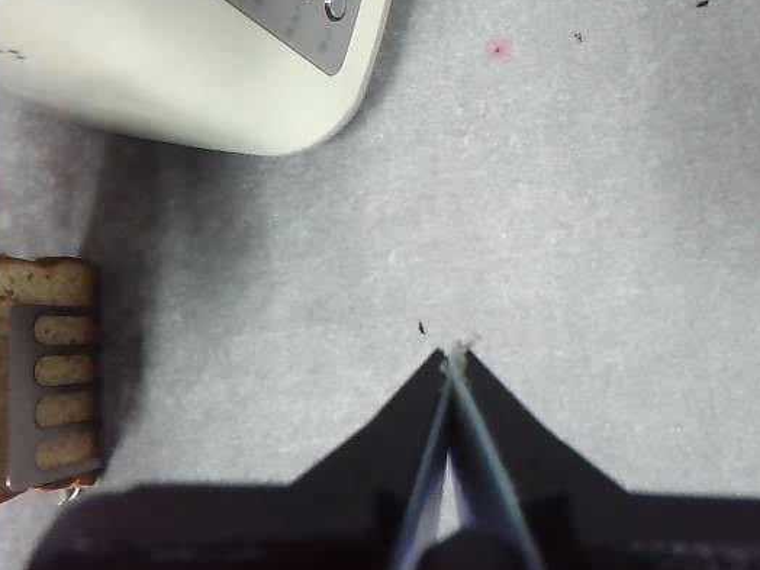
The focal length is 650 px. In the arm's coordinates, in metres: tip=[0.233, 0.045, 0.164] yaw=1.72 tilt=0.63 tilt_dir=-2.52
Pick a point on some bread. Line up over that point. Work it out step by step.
Bread: at (39, 283)
Spot straight below the gripper: (573, 361)
Offset right in the image ≈ -0.237 m
Offset up in the image ≈ 0.032 m
Image right, in the arm's axes = (cos(yaw), sin(yaw)) = (cos(1.72), sin(1.72)) = (-0.149, 0.989)
Image up, in the arm's axes = (-sin(yaw), cos(yaw)) = (-0.989, -0.149)
Move = offset right · image right + offset up · image up = -0.237 · (-0.149, 0.989) + 0.032 · (-0.989, -0.149) = (0.004, -0.239) m
Goal = tip + move = (0.233, 0.045) + (0.004, -0.239) = (0.237, -0.194) m
Length of the move = √(0.004² + (-0.239)²) = 0.239 m
Already lined up (within 0.02 m)? 0.239 ≥ 0.02, so no
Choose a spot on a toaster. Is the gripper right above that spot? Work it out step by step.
Toaster: at (206, 50)
Spot straight below the gripper: (573, 361)
Offset right in the image ≈ -0.096 m
Offset up in the image ≈ 0.095 m
Image right, in the arm's axes = (cos(yaw), sin(yaw)) = (cos(1.72), sin(1.72)) = (-0.149, 0.989)
Image up, in the arm's axes = (-sin(yaw), cos(yaw)) = (-0.989, -0.149)
Move = offset right · image right + offset up · image up = -0.096 · (-0.149, 0.989) + 0.095 · (-0.989, -0.149) = (-0.080, -0.109) m
Goal = tip + move = (0.233, 0.045) + (-0.080, -0.109) = (0.153, -0.064) m
Length of the move = √((-0.080)² + (-0.109)²) = 0.135 m
Lined up (within 0.02 m)? 0.135 ≥ 0.02, so no
